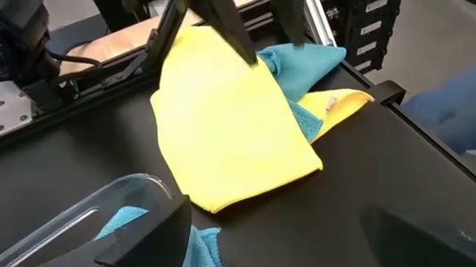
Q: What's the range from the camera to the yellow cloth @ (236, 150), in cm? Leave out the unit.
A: 30.7
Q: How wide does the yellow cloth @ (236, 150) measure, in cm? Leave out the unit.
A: 15.3
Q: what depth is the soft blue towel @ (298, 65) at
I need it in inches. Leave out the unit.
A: 14.1
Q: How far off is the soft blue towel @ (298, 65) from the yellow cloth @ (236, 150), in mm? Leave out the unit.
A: 141
